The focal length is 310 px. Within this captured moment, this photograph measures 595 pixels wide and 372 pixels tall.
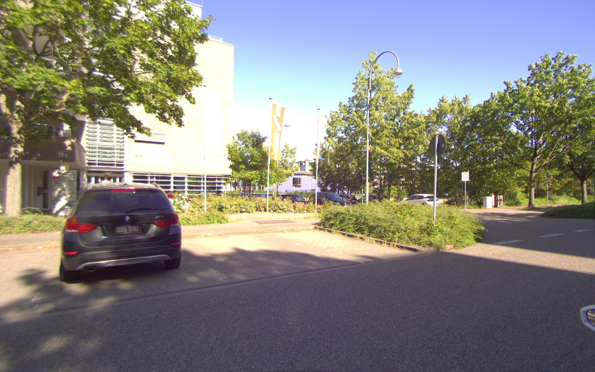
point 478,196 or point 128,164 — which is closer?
point 128,164

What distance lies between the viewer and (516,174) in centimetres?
3336

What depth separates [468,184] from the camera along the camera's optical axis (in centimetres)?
2804

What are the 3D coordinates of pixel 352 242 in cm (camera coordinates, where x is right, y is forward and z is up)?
(144, 831, -143)

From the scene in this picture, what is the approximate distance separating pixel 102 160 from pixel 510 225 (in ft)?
76.0

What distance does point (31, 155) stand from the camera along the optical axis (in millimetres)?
13097

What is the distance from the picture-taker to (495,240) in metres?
9.27

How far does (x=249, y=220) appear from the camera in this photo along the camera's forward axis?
1164 centimetres

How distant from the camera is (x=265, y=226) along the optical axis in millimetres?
10233

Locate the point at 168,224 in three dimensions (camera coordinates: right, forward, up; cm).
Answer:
(-215, 499, -57)

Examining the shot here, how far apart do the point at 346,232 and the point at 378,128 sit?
10547mm

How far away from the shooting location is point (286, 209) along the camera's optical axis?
667 inches

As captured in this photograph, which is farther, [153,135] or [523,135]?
[523,135]

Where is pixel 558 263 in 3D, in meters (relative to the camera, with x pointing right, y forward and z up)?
(5.27, 6.20, -1.47)

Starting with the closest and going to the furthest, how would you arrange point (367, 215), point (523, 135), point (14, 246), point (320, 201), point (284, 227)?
1. point (14, 246)
2. point (367, 215)
3. point (284, 227)
4. point (320, 201)
5. point (523, 135)

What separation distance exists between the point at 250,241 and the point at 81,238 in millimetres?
4319

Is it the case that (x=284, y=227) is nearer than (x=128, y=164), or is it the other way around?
(x=284, y=227)

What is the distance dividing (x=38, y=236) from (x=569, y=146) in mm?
36618

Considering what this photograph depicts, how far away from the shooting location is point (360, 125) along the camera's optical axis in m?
19.0

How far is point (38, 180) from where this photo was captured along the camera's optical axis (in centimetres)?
1841

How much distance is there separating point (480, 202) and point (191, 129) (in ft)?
81.4

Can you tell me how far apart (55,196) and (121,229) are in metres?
12.4

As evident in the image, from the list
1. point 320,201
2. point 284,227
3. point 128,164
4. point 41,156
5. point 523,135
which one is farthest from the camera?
point 523,135
